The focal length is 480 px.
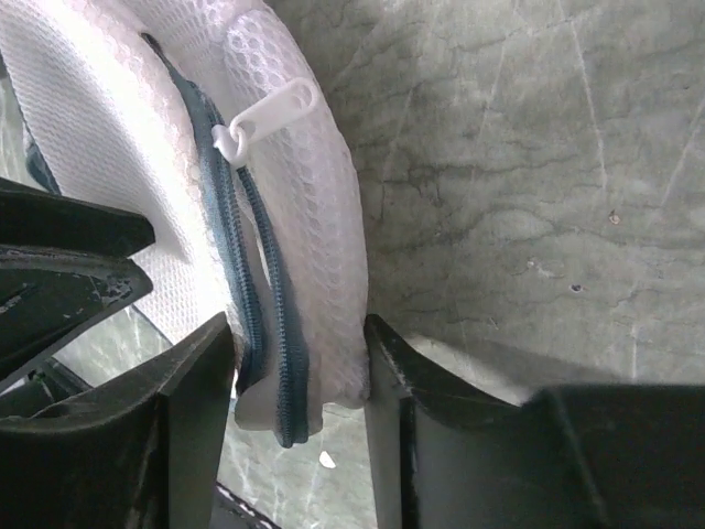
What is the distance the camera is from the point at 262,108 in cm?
11.1

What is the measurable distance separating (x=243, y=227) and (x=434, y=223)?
0.053 meters

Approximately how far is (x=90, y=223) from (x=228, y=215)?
0.096 metres

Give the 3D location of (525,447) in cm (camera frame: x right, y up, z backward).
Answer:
(1.5, -1.6, -4.2)

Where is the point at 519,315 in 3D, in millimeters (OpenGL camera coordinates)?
(44, -14, -130)

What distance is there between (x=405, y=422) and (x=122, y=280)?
124mm

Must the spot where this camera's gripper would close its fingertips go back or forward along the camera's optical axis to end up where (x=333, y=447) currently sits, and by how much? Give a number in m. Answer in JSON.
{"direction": "forward", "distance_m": 0.058}

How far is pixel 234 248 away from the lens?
121 mm

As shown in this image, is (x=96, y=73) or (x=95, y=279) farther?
(x=95, y=279)

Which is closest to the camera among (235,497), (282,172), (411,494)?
(411,494)

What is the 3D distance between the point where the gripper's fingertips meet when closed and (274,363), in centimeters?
2.1

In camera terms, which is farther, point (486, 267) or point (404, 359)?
point (486, 267)

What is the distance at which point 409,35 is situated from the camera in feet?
0.402

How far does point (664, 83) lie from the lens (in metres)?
0.094

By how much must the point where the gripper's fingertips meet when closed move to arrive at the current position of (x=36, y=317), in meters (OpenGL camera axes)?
(-0.091, 0.000, -0.007)

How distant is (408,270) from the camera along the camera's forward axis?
0.485 ft

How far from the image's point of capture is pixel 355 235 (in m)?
0.127

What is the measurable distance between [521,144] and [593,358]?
5.5cm

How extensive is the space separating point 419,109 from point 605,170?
4.7 centimetres

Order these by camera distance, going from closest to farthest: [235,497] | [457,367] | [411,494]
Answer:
[411,494]
[457,367]
[235,497]

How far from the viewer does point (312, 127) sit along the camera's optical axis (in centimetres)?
11.6

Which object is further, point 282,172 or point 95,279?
point 95,279

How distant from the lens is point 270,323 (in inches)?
4.99

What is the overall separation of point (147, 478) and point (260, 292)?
6.1 centimetres

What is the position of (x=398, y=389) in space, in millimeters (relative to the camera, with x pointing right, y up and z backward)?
(8, -22, -85)

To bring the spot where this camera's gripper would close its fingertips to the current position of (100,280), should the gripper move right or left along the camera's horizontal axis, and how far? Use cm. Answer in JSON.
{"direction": "left", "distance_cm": 7.0}

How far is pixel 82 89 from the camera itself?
0.151m
